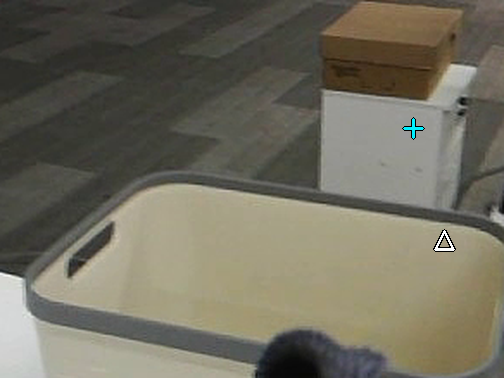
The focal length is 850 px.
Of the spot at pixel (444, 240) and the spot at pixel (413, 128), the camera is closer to the spot at pixel (444, 240).
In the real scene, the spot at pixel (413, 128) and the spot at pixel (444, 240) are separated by 1.48 metres, point to point.
